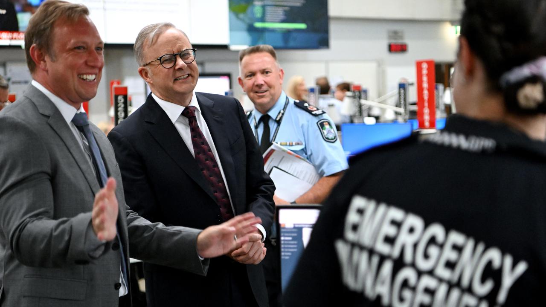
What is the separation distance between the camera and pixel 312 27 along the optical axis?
986 cm

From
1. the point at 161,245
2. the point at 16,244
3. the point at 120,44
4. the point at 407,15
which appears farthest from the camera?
the point at 407,15

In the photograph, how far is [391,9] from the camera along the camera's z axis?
1165 cm

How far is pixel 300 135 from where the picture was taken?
2791 millimetres

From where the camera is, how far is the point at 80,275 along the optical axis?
1.46 m

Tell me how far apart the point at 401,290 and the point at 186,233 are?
100 cm

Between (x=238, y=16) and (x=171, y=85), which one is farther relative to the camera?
(x=238, y=16)

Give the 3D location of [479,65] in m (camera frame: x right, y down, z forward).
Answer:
(0.29, -0.13, 0.82)

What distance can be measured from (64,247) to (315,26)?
8990mm

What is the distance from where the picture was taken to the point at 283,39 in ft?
31.6

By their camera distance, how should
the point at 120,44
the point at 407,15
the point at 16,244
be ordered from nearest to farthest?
1. the point at 16,244
2. the point at 120,44
3. the point at 407,15

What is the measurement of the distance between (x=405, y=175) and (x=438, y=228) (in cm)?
9

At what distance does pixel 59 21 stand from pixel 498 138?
1.17m

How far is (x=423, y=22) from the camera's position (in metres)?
12.4

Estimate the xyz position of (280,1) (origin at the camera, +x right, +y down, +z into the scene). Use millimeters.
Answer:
(117, -2538, 9586)

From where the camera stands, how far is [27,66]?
1.51 metres

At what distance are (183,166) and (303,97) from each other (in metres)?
4.58

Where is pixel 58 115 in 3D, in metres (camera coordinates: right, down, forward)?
(-0.56, -0.10, 1.49)

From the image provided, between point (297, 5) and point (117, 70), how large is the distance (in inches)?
124

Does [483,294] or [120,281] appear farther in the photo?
[120,281]

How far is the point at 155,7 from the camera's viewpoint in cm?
842

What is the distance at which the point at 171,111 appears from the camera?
77.3 inches

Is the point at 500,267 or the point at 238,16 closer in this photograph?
the point at 500,267
